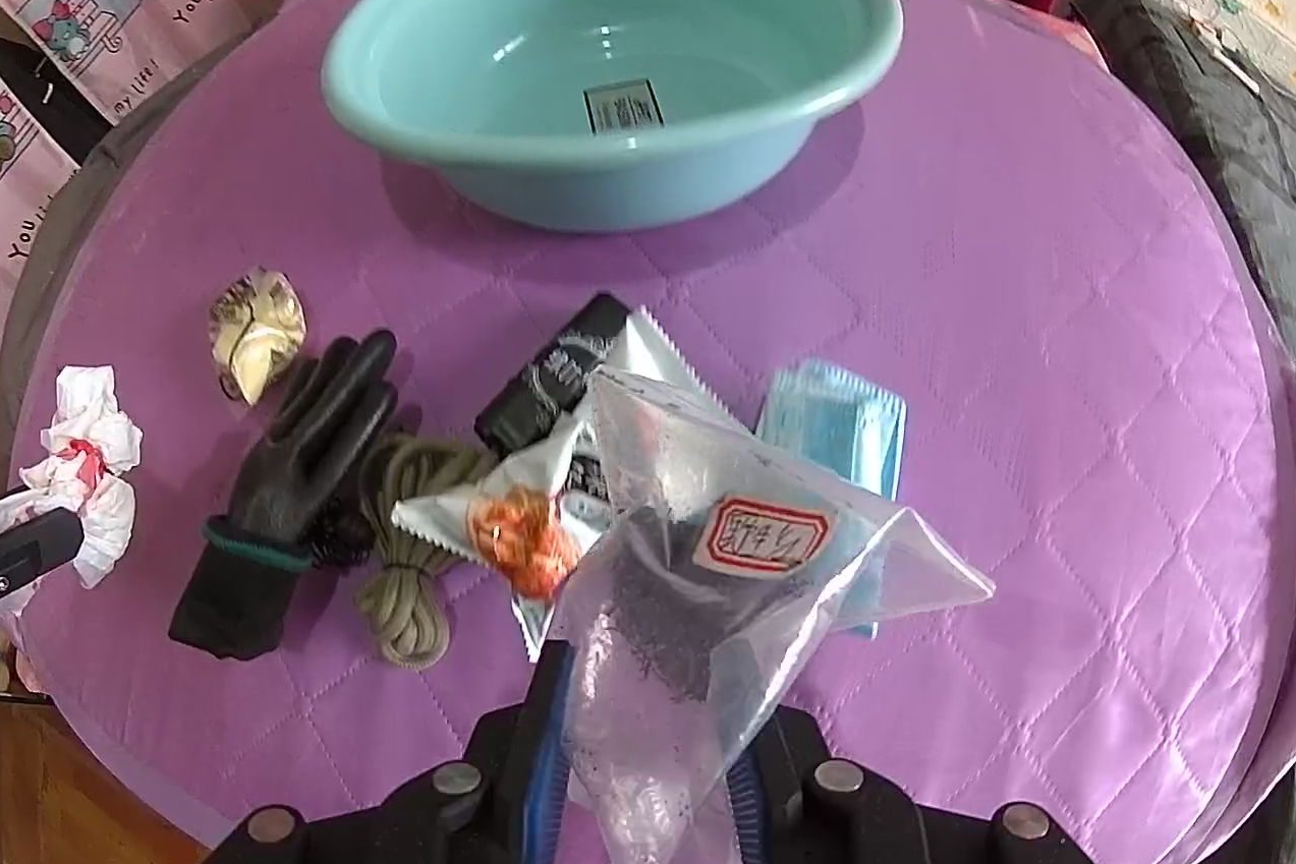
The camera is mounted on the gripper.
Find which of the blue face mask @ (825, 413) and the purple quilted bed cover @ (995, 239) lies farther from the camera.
The purple quilted bed cover is farther.
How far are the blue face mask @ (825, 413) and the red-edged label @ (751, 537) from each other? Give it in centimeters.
About 11.1 centimeters, straight-line.
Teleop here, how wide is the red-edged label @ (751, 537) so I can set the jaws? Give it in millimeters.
I'd put it at 12 millimeters.
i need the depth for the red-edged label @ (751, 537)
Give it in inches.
3.9 inches.
